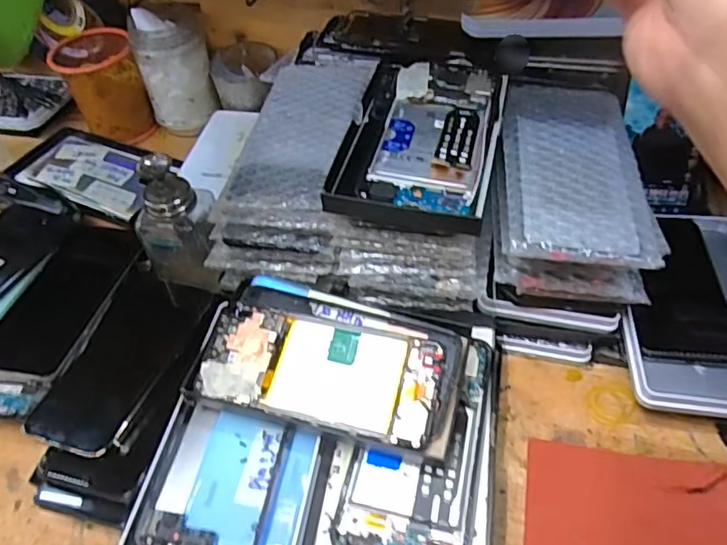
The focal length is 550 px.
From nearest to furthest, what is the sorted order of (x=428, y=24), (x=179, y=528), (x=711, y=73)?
(x=711, y=73) → (x=179, y=528) → (x=428, y=24)

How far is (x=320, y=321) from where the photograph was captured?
373 mm

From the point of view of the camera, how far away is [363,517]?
0.319 meters

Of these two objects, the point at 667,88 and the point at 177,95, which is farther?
the point at 177,95

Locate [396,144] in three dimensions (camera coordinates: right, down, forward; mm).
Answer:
(22, -86, 369)

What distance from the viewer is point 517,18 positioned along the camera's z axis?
419 mm

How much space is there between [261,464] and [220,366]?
6.8cm

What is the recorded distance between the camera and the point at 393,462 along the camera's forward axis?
33.6cm

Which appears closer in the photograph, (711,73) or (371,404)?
(711,73)

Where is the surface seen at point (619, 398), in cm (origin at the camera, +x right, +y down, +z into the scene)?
(18.2, 9.0, 39.4)

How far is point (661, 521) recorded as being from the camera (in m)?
0.338

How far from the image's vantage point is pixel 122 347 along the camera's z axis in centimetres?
41.6

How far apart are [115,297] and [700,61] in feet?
1.384

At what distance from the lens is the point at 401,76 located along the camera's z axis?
0.411 metres

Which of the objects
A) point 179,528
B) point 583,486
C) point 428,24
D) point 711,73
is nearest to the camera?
point 711,73

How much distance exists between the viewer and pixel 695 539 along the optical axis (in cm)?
32.9

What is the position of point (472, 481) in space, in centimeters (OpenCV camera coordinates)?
(6.4, 12.4, 32.8)

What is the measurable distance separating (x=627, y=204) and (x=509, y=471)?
190 mm

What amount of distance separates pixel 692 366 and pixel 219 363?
0.323 meters

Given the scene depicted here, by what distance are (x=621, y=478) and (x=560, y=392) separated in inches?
2.65

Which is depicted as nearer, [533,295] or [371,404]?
[371,404]

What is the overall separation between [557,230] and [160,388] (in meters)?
0.285

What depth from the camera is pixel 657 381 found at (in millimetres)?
366
